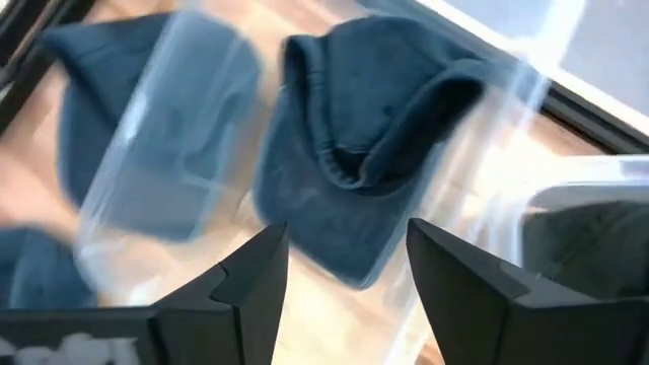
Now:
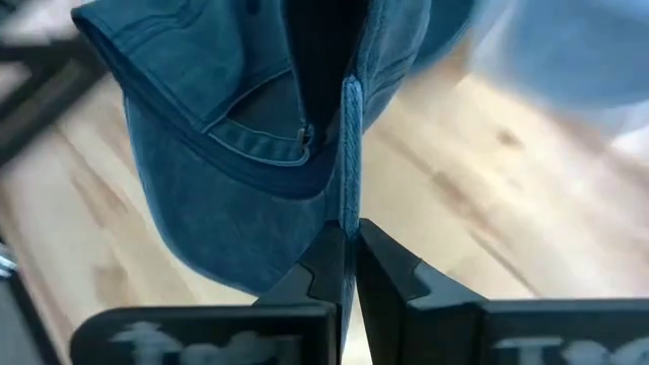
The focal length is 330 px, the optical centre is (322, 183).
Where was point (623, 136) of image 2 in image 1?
[365, 291]
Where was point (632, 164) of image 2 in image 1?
[376, 314]
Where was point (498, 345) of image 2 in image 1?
on the gripper
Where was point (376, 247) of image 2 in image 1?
on the gripper
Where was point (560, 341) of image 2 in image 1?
on the gripper
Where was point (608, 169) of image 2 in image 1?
[358, 321]
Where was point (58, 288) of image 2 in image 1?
out of view
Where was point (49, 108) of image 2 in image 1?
out of view
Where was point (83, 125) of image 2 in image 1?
out of view
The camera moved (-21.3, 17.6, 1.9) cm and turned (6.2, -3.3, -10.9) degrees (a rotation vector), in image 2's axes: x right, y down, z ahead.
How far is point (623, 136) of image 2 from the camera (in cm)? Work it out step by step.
Match in image 1: (365, 291)
Lens distortion: small
Without the rotation = (365, 291) rotated by (-6.2, 3.3, 10.9) degrees = (361, 341)
Disparity in x = 361 - 623 = -262 px
Pixels from centre = 361 - 322 = 39 px
Depth = (focal length * move right - pixels from centre * move ahead) / disparity = (330 * (-21.3) - 39 * 1.9) / (-262) = (-7029 - 74.1) / (-262) = -7103.1 / (-262) = 27.1 cm
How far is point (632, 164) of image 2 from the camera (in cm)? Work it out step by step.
Match in image 1: (376, 314)
Lens distortion: small
Without the rotation = (376, 314) rotated by (-6.2, 3.3, 10.9) degrees = (368, 369)
Disparity in x = 368 - 632 = -264 px
Pixels from centre = 368 - 322 = 46 px
Depth = (focal length * move right - pixels from centre * move ahead) / disparity = (330 * (-21.3) - 46 * 1.9) / (-264) = (-7029 - 87.4) / (-264) = -7116.4 / (-264) = 27.0 cm
